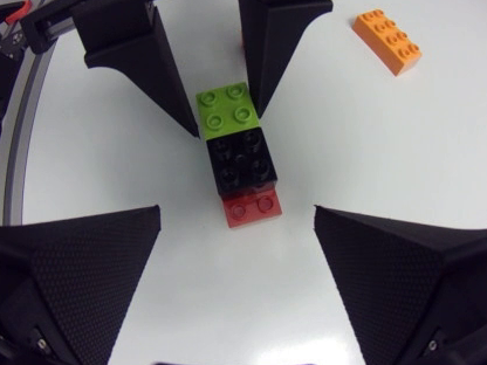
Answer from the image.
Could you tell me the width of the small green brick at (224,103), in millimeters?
roughly 30 millimeters
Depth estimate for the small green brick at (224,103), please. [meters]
roughly 0.151 meters
